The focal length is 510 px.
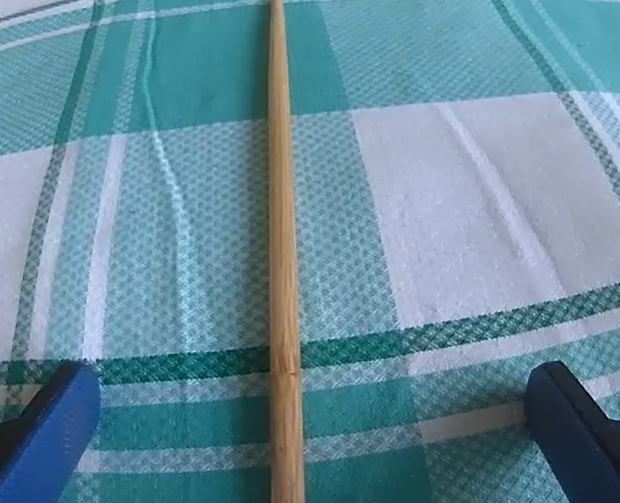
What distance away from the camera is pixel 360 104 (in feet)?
0.527

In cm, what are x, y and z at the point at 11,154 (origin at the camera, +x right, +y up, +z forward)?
(-10.3, 3.2, 15.3)

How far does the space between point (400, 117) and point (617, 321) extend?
0.091 metres

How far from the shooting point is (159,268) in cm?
13.0

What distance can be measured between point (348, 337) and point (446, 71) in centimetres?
10.5

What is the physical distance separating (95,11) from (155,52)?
54 millimetres

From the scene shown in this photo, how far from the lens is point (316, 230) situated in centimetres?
13.5

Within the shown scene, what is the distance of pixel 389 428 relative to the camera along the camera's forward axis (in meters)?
0.108

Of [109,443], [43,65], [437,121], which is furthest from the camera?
[43,65]

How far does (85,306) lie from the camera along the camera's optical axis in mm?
124

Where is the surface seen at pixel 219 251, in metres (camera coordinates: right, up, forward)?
(-0.024, 0.000, 0.132)

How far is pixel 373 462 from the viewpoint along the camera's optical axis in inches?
4.08

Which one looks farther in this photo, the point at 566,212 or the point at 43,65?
the point at 43,65

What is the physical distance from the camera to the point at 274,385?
11.3cm

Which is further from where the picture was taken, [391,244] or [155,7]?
[155,7]

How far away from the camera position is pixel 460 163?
14.7cm

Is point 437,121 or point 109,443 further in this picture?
point 437,121

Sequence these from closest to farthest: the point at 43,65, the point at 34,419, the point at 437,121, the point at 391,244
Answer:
the point at 34,419 → the point at 391,244 → the point at 437,121 → the point at 43,65

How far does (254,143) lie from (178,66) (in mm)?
50

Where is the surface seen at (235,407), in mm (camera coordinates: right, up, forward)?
(-17, -35, 111)

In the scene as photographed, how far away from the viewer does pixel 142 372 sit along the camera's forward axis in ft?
0.377

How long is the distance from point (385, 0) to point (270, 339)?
15.3 cm

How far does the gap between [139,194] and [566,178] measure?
129 mm
